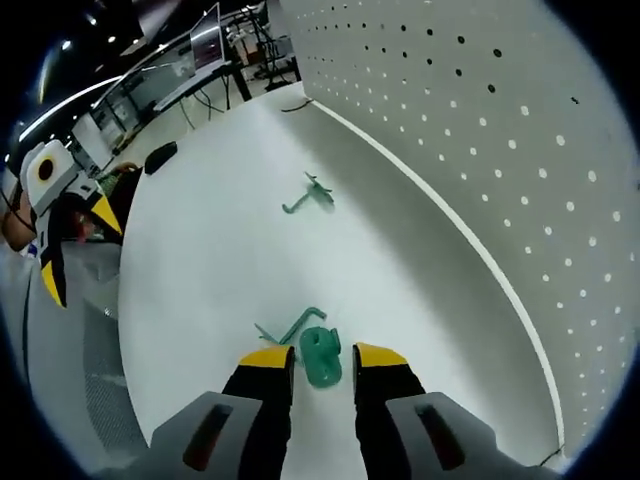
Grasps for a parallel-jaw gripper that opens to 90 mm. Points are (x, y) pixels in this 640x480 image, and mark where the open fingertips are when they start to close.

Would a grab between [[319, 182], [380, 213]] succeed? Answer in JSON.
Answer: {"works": false, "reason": "finger_hits_object"}

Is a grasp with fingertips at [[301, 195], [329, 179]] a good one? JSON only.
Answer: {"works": true}

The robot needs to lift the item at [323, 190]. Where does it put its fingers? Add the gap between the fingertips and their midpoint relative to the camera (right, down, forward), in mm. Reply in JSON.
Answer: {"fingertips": [[308, 200], [333, 184]], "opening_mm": 31, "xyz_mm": [-2, -55, 205]}

